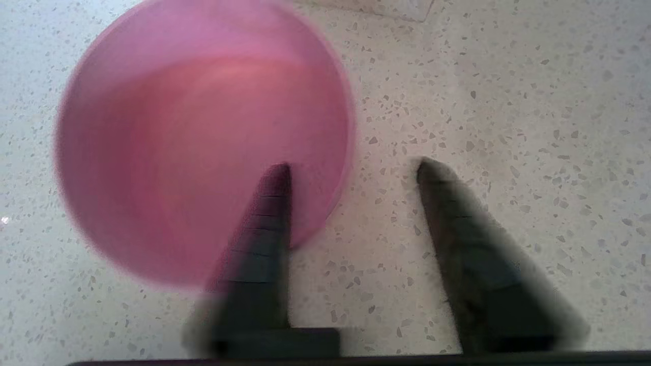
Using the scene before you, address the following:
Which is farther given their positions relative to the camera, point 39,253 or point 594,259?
point 39,253

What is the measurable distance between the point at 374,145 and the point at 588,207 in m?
0.097

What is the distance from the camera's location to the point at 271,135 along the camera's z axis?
18.7cm

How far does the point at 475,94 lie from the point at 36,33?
31.3 cm

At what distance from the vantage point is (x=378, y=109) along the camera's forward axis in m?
0.172

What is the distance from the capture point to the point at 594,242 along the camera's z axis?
135mm

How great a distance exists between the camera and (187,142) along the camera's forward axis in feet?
0.624

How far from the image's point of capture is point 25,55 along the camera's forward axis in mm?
244

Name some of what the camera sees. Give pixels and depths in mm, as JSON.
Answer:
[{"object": "pink bowl", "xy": [203, 148], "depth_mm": 190}, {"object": "bare tabletop", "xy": [508, 102], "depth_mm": 159}]

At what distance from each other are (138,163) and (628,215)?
236mm

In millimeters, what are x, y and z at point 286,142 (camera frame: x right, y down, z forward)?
(-22, -26, 184)

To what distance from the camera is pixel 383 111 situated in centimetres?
17.1

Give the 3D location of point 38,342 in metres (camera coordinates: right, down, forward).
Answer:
(-0.157, 0.085, 0.179)

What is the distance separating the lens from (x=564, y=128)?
15.0 centimetres

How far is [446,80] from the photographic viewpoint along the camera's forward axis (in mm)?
169

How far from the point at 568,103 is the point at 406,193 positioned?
0.087 m

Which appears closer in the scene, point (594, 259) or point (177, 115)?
point (594, 259)
